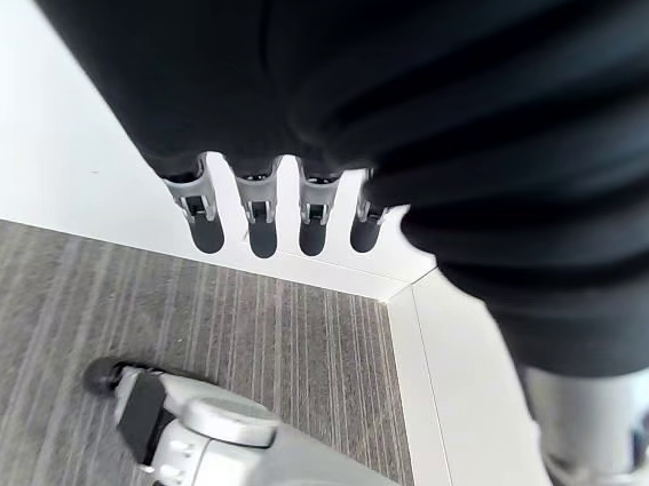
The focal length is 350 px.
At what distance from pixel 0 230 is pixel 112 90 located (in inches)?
26.99

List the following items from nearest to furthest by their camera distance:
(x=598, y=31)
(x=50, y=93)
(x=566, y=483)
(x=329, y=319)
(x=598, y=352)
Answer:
(x=598, y=31), (x=598, y=352), (x=566, y=483), (x=50, y=93), (x=329, y=319)

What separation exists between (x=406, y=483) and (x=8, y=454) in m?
0.613

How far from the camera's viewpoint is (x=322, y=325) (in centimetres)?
73.0

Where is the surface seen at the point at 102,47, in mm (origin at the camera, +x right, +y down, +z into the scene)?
(-37, -32, 59)

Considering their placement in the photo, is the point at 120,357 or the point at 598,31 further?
the point at 120,357

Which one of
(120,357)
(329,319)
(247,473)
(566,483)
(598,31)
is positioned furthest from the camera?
(329,319)

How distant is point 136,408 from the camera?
292mm

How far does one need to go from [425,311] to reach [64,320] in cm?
63.6

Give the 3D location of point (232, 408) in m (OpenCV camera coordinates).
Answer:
(-0.069, 0.125, 0.256)

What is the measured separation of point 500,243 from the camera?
6.4 centimetres

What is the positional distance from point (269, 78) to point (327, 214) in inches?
4.11

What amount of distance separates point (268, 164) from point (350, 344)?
669 mm

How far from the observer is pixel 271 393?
60.8cm

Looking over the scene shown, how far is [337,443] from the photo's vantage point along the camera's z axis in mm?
610

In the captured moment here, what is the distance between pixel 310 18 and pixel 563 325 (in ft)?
0.236

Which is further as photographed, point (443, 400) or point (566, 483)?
point (443, 400)

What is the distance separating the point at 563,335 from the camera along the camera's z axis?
0.230ft

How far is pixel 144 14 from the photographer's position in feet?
0.178

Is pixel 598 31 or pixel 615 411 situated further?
pixel 615 411

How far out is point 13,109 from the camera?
375mm

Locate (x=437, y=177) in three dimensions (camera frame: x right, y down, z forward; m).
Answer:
(0.021, -0.012, 0.065)

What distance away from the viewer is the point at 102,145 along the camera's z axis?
0.430 m
